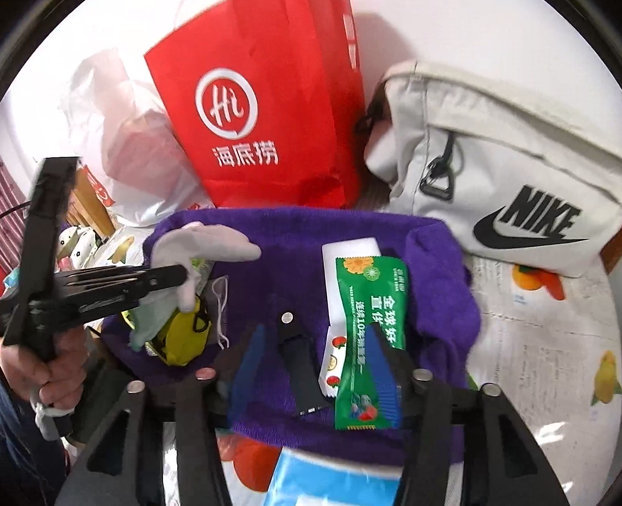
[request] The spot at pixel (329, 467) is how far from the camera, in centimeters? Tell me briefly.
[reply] The range from the camera to the spot at pixel (329, 467) is 8.6cm.
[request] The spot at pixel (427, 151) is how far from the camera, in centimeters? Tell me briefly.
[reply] The range from the camera to the spot at pixel (427, 151) is 19.1cm.
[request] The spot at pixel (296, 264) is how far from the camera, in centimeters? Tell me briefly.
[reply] The range from the camera to the spot at pixel (296, 264) is 24.8cm.
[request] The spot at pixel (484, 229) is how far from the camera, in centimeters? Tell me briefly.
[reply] The range from the camera to the spot at pixel (484, 229) is 18.5cm.
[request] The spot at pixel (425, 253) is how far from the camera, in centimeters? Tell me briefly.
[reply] The range from the camera to the spot at pixel (425, 253) is 18.5cm.
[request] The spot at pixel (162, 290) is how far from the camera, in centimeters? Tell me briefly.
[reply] The range from the camera to the spot at pixel (162, 290) is 18.2cm.
